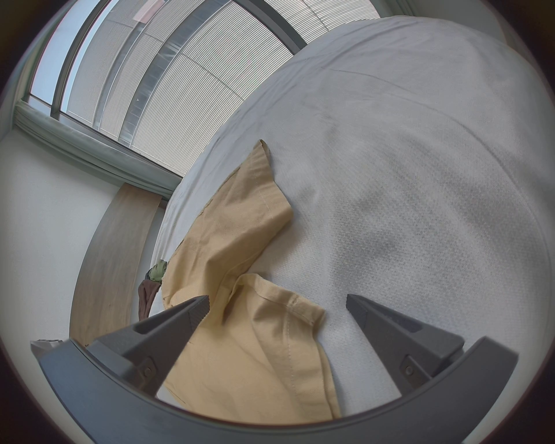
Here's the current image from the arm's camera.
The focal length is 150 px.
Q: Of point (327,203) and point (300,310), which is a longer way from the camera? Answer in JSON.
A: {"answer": "point (327,203)"}
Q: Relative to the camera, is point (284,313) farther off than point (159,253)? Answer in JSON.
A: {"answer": false}
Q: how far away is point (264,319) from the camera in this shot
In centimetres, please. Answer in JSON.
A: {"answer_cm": 9.8}
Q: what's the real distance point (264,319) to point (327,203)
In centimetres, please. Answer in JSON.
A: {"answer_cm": 10.3}
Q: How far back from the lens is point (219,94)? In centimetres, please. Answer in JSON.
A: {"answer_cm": 79.3}
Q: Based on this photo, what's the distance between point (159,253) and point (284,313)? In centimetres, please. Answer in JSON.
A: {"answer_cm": 83.2}
